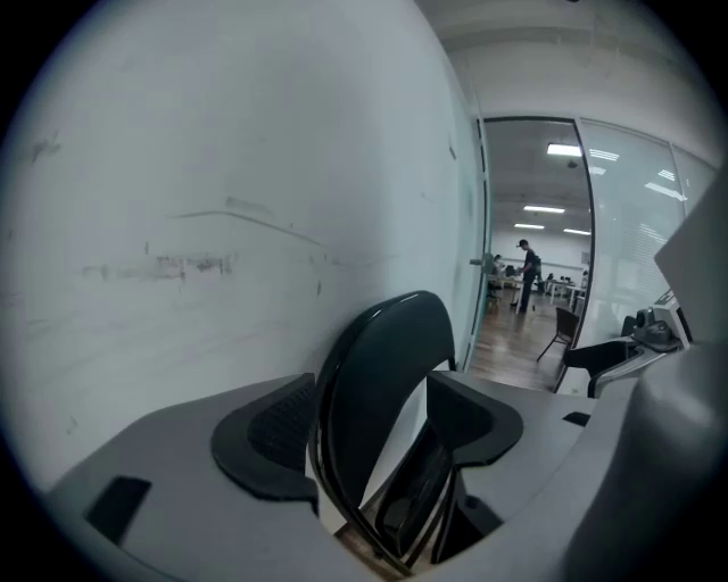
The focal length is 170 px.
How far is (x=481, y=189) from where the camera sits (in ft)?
3.307

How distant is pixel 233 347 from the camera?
10.3cm

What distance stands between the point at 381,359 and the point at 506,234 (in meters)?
6.485

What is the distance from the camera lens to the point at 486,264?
525 mm

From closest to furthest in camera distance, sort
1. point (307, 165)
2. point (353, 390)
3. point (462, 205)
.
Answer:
point (307, 165)
point (353, 390)
point (462, 205)

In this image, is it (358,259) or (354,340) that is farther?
(358,259)

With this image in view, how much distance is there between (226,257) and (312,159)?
112mm

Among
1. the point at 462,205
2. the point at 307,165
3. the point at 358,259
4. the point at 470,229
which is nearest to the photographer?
the point at 307,165

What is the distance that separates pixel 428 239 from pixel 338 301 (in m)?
0.285

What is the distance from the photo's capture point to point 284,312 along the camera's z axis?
0.442ft

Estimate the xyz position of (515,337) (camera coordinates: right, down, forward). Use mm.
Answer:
(2182, 684, 1998)

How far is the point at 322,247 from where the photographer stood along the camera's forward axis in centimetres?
15.6

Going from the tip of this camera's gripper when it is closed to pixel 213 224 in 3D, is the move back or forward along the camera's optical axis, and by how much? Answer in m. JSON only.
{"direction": "back", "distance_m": 0.026}

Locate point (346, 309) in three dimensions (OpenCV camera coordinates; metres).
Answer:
(-0.023, 0.022, 0.195)

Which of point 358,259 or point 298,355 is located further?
point 358,259

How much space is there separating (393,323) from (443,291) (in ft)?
1.263

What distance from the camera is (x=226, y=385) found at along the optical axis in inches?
3.87

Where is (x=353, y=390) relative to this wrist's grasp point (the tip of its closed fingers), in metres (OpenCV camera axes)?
(-0.021, 0.049, 0.050)

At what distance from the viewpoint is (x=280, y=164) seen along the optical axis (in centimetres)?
11.0

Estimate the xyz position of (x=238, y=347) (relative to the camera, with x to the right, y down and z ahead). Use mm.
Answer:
(-94, 42, 106)

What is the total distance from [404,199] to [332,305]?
214mm

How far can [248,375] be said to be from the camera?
0.112 m

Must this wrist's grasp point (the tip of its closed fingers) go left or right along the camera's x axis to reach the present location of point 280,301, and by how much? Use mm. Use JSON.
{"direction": "left", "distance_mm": 78}

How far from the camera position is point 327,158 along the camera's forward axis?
0.141m

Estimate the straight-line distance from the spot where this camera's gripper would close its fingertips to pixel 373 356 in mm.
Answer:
79

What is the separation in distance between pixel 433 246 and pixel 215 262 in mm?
424
